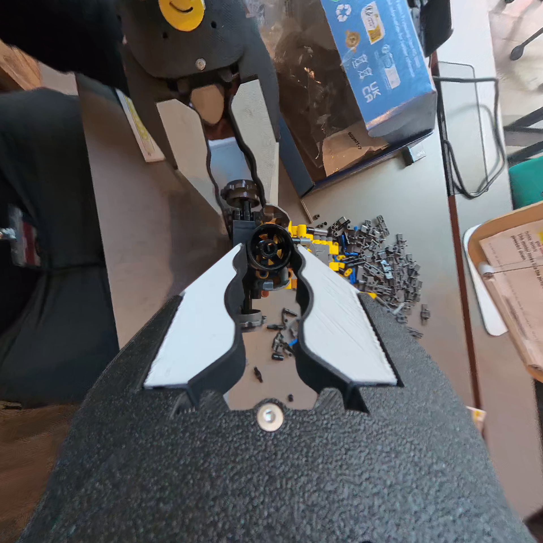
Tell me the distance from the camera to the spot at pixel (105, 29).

I'd estimate 20.1 centimetres.

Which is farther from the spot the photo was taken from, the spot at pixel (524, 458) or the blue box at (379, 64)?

I think the spot at pixel (524, 458).

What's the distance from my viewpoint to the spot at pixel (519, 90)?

Its depth is about 149.6 centimetres.

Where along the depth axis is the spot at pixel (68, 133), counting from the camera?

That's 35.4 centimetres.

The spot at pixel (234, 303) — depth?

Roughly 9.9 centimetres from the viewpoint.

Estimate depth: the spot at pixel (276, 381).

Roughly 34.0 centimetres.

